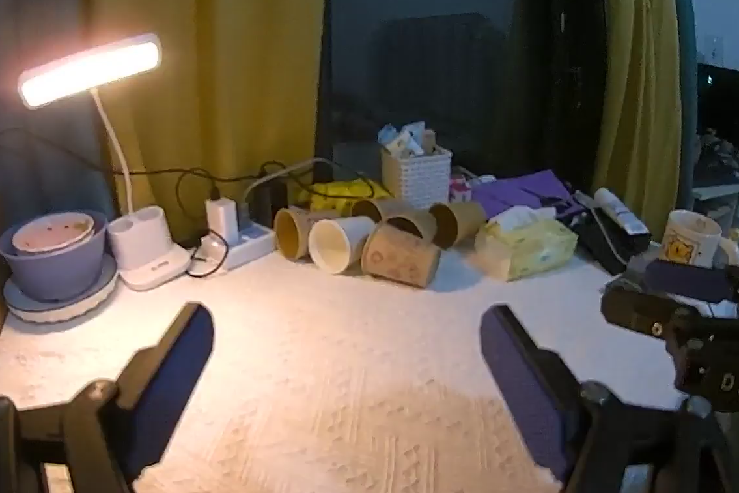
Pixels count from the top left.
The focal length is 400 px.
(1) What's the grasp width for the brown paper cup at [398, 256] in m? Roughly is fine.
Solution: Approx. 0.06 meters
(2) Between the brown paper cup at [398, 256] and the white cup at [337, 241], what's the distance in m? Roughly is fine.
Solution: Approx. 0.09 meters
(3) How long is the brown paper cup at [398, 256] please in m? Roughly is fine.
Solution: Approx. 0.09 meters
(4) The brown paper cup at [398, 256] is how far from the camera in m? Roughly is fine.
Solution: Approx. 0.48 meters
